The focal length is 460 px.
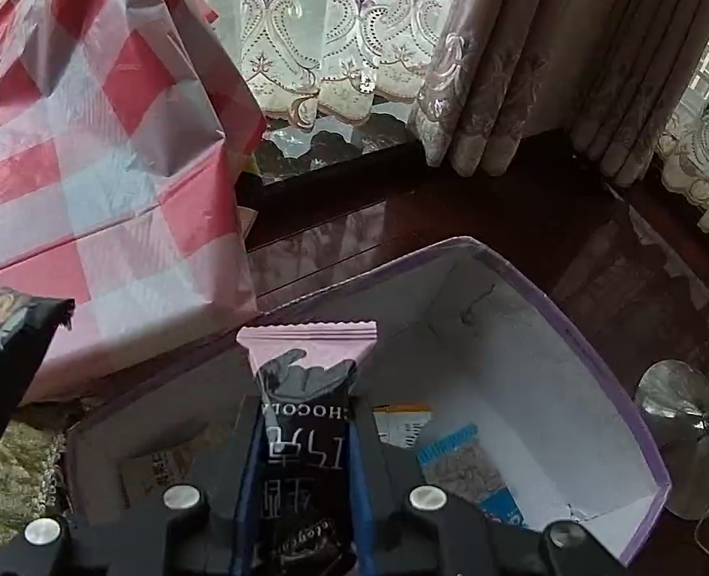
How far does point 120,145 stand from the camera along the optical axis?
274 millimetres

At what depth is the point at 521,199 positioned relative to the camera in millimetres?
1390

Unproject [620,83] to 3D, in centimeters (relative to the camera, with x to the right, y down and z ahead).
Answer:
(83.3, -62.0, 115.6)

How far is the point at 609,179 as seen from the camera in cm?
147.2

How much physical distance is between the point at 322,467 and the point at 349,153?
1114 millimetres

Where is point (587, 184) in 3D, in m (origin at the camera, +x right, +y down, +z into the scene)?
(0.879, -0.383, 1.554)

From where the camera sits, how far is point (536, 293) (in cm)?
30.8

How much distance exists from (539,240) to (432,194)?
0.35 m

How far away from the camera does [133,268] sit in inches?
9.16

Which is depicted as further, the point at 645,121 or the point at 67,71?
the point at 645,121

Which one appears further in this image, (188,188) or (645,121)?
(645,121)

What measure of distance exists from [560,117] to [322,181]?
2.788ft

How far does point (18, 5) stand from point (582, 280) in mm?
1421

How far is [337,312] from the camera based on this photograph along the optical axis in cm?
30.5

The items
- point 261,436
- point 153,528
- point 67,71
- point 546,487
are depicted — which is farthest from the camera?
point 546,487

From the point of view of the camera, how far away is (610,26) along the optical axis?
107.9 centimetres

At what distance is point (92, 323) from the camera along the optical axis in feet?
0.69

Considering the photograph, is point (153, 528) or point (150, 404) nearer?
point (153, 528)

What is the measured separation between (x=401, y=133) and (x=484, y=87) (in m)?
0.30

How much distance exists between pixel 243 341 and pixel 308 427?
0.110 ft

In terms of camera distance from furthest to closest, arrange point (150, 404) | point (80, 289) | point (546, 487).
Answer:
1. point (546, 487)
2. point (150, 404)
3. point (80, 289)

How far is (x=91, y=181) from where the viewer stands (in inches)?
10.38

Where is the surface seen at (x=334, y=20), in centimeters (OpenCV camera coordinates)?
(-3.2, -58.7, 90.1)
